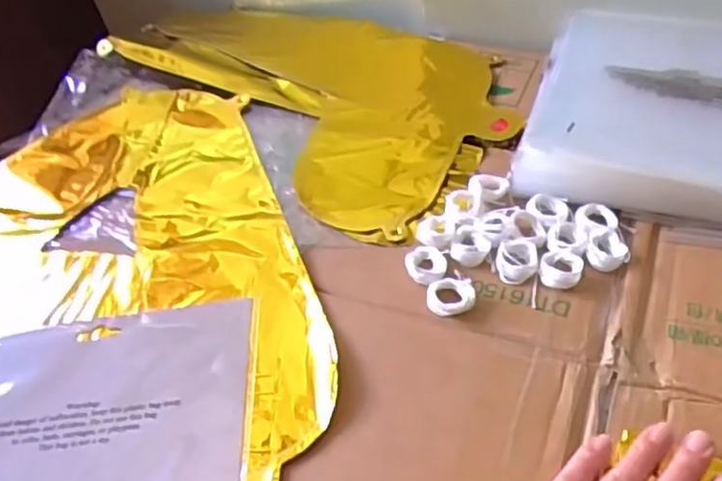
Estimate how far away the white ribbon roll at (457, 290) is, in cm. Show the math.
Endpoints: (426, 297), (476, 297)
True span ≈ 3.2 cm
Span in the image = 476 − 426 = 50 px
Focal length ≈ 690 px
Distance from the camera = focal length × true span ÷ span in the image = 690 × 3.2 ÷ 50 = 44.2 cm
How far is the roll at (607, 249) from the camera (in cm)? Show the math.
Endpoints: (606, 227), (606, 272)
True span ≈ 3.0 cm
Span in the image = 272 − 227 = 45 px
Distance from the camera = focal length × true span ÷ span in the image = 690 × 3.0 ÷ 45 = 46.0 cm
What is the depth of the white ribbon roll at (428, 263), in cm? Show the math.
Endpoints: (404, 265), (447, 265)
True span ≈ 2.8 cm
Span in the image = 447 − 404 = 43 px
Distance from the camera = focal length × true span ÷ span in the image = 690 × 2.8 ÷ 43 = 44.9 cm
